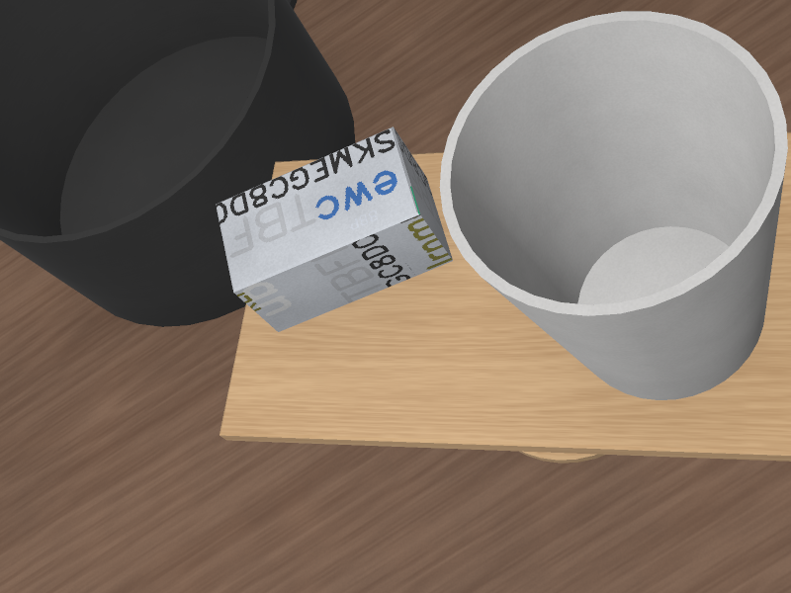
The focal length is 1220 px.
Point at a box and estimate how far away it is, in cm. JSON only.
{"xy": [332, 231], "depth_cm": 41.8}
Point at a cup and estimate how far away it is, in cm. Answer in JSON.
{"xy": [626, 196], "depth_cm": 40.0}
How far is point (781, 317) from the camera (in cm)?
39.0
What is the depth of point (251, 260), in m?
0.425
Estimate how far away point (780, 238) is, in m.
0.401
